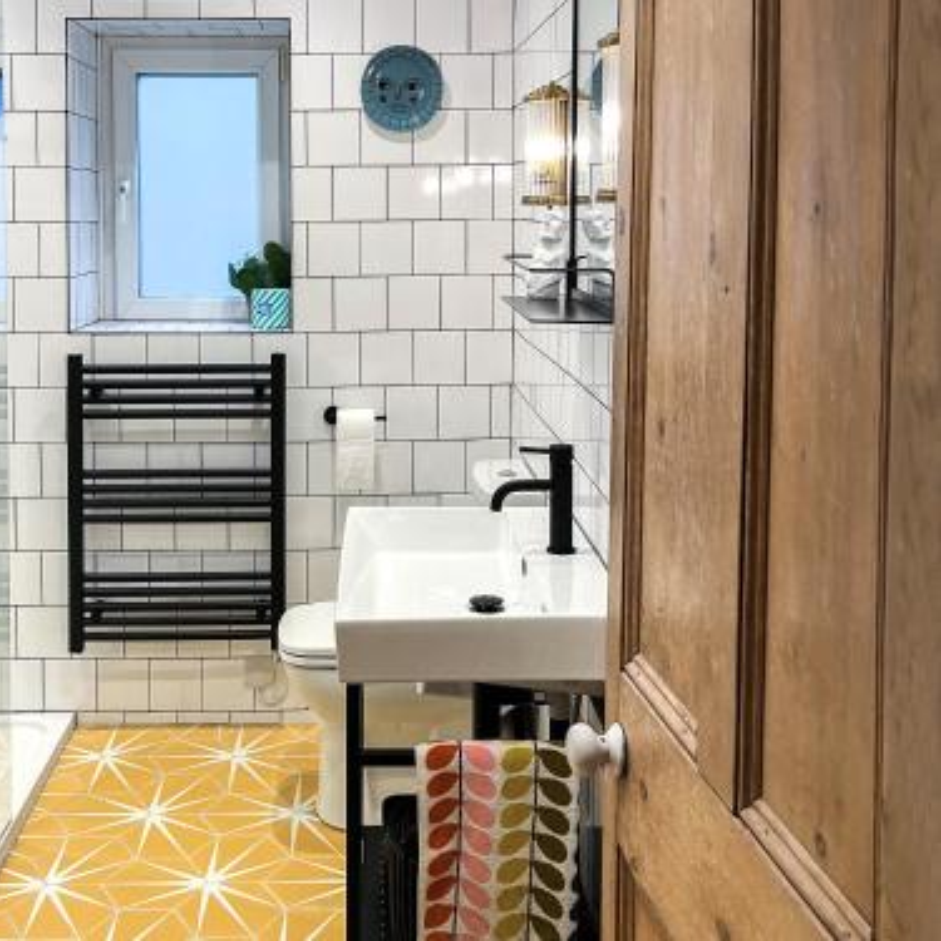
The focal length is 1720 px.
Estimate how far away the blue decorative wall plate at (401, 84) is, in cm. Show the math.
Opposite edges: (401, 45), (401, 133)
Physical size ≈ 23.8 cm
Size in pixels = 133 - 45 = 88 px
Distance from the camera = focal length · physical size / size in pixels = 1720 · 23.8 / 88 = 465.2 cm
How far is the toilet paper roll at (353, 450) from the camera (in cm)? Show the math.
Opposite edges: (356, 408), (354, 492)
Physical size ≈ 22.7 cm
Size in pixels = √((356 - 354)² + (492 - 408)²) = 84 px
Distance from the camera = focal length · physical size / size in pixels = 1720 · 22.7 / 84 = 464.8 cm
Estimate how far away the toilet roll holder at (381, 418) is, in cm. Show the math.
Opposite edges: (322, 413), (385, 422)
Physical size ≈ 17.5 cm
Size in pixels = √((385 - 322)² + (422 - 413)²) = 64 px
Distance from the camera = focal length · physical size / size in pixels = 1720 · 17.5 / 64 = 470.3 cm
